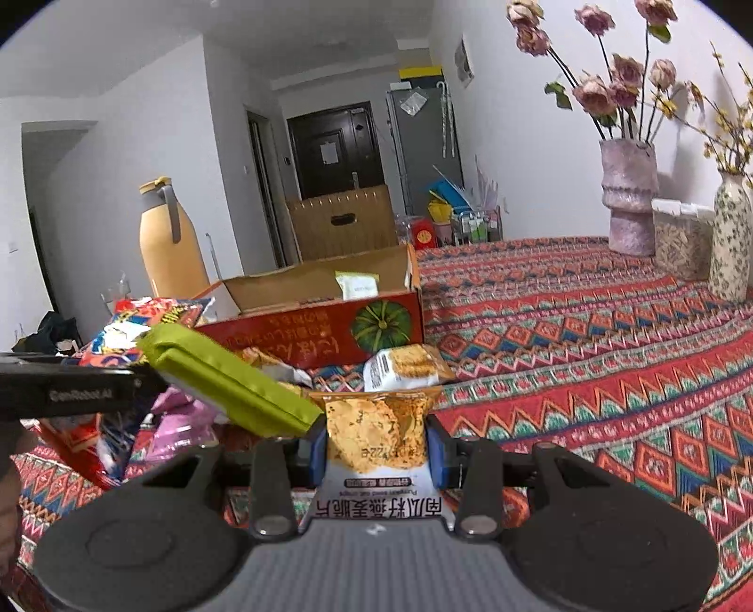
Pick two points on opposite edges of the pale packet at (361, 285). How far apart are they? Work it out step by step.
Actual span ≈ 4.8 cm
Endpoints: (339, 285), (378, 285)
Span in the image = 378 - 339 = 39 px
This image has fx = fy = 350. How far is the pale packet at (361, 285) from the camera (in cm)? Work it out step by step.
Depth = focal length × actual span / span in the image = 350 × 4.8 / 39 = 43.1 cm
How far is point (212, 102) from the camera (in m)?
2.23
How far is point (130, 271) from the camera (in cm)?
281.0
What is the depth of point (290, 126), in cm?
417.4
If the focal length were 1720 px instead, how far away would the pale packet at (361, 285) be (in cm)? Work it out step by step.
Depth = focal length × actual span / span in the image = 1720 × 4.8 / 39 = 211.7 cm
